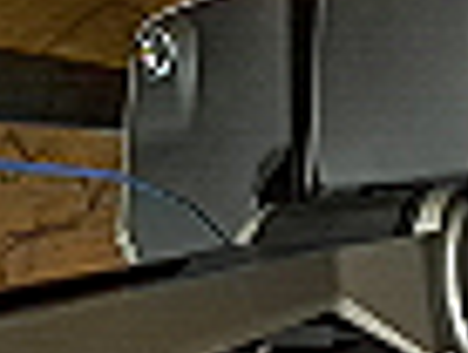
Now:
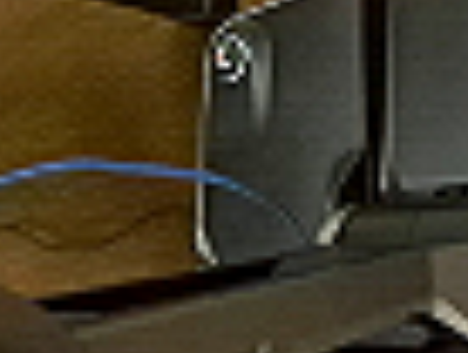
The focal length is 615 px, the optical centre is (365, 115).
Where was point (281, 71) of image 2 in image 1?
[207, 65]
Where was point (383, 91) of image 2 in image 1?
[309, 88]
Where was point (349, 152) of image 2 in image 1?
[274, 150]
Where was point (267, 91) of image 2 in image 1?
[193, 86]
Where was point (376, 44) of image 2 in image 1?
[302, 40]
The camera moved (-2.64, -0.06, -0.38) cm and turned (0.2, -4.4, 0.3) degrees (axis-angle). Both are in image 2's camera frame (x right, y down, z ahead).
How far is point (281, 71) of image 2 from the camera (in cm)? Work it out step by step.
In image 1: (207, 65)
Lens distortion: small
Corrected for the turn = (207, 65) rotated by (-0.2, 4.4, -0.3) degrees = (256, 69)
Disparity in x = 256 - 281 = -25 px
Pixels from centre = 256 - 365 = -109 px
Depth = (focal length * move right - pixels from centre * move ahead) / disparity = (615 * (-2.64) - (-109) * (-0.38)) / (-25) = (-1623.6 - 41.42) / (-25) = -1665.02 / (-25) = 66.6 cm
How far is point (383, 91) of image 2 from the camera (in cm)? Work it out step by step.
In image 1: (309, 88)
Lens distortion: small
Corrected for the turn = (309, 88) rotated by (-0.2, 4.4, -0.3) degrees = (356, 90)
Disparity in x = 356 - 383 = -27 px
Pixels from centre = 356 - 365 = -9 px
Depth = (focal length * move right - pixels from centre * move ahead) / disparity = (615 * (-2.64) - (-9) * (-0.38)) / (-27) = (-1623.6 - 3.42) / (-27) = -1627.02 / (-27) = 60.3 cm
